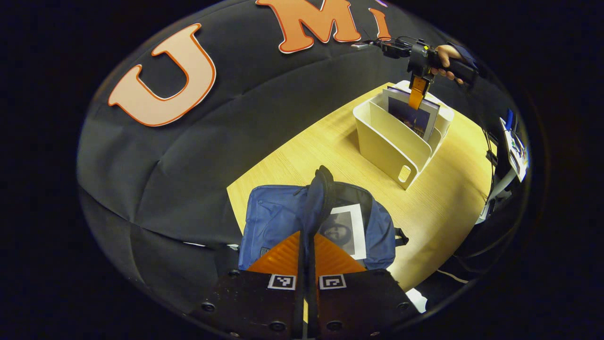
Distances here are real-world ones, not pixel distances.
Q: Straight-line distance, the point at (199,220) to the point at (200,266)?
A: 0.239m
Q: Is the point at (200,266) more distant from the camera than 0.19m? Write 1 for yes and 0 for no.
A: 1
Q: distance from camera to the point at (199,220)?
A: 0.507m
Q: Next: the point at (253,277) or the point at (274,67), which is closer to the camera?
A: the point at (253,277)
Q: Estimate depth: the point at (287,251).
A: 0.102m
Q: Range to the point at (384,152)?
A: 0.357m
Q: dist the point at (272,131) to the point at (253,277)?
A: 0.558m
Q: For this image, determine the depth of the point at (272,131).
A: 0.553m
